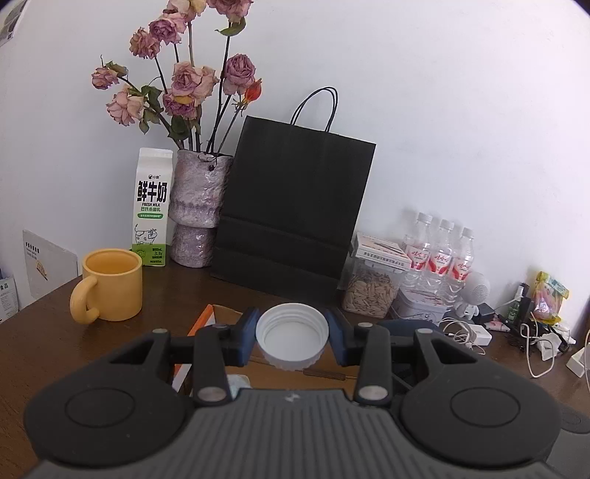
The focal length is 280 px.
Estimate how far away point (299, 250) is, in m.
0.517
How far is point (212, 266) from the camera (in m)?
0.542
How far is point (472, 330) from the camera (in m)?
0.490
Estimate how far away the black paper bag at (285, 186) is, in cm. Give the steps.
Real span ~ 24.8 cm
Edges: (230, 171), (359, 206)
Span in pixels = sqrt((359 - 230)**2 + (206 - 171)**2) = 134 px
Depth = focal length * real span / span in pixels = 280 * 24.8 / 134 = 51.8 cm
